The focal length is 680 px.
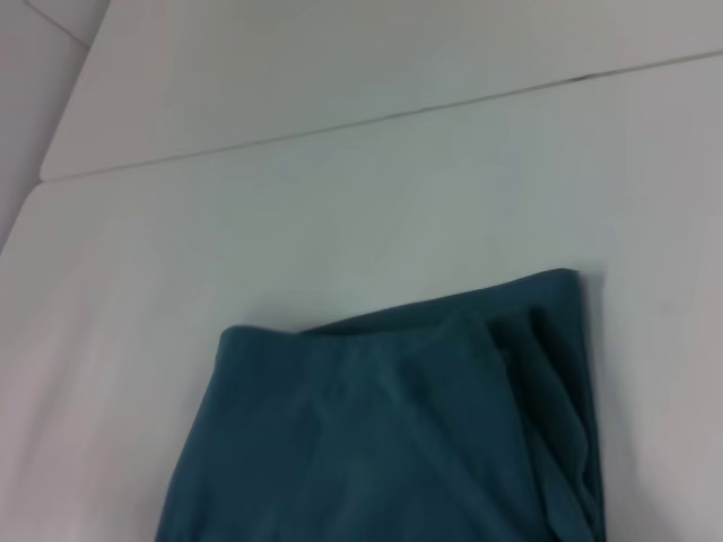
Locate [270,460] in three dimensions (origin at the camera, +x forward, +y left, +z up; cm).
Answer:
(43.7, 6.2, -11.8)

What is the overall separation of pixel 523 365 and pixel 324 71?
34.2 cm

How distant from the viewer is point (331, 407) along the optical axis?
0.422m

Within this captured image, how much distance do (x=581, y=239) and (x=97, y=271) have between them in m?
0.496

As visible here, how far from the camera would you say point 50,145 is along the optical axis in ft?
2.997

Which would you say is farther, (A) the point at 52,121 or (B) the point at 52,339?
(A) the point at 52,121

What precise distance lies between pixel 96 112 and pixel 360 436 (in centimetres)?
63.1

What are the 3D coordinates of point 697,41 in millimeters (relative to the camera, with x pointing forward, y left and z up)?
(382, -182, 129)

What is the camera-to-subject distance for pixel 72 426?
1.972 ft

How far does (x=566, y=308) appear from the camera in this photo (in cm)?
35.6

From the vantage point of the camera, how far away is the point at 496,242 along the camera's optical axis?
406 millimetres

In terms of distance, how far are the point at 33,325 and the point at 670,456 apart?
641 millimetres

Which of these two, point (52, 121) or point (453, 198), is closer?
point (453, 198)

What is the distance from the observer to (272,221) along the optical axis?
0.546 metres

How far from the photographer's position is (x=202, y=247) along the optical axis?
59.0cm

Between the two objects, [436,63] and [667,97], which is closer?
[667,97]

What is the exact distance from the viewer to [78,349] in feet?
2.126
